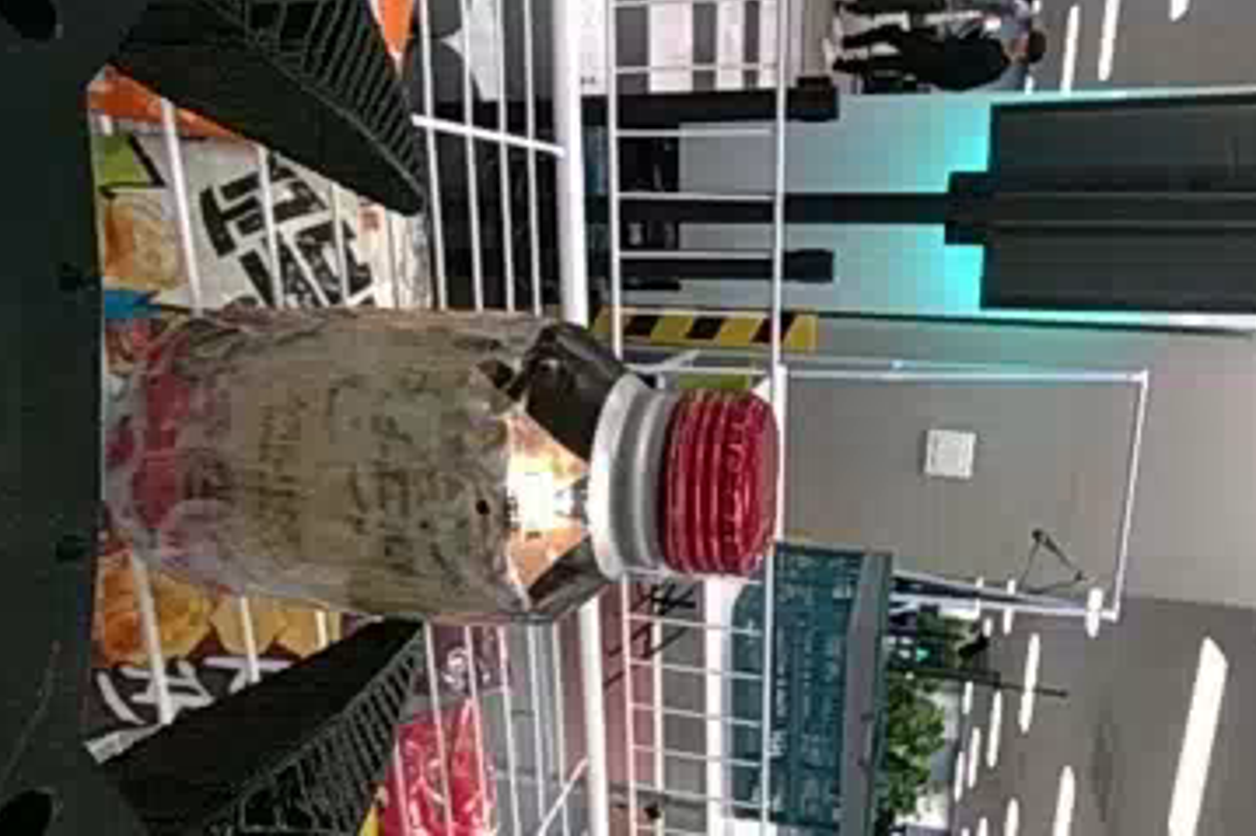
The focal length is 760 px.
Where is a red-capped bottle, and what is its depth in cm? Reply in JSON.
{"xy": [397, 463], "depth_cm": 13.4}
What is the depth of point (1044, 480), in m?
1.96
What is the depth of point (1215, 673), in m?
4.56
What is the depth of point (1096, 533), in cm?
194.8
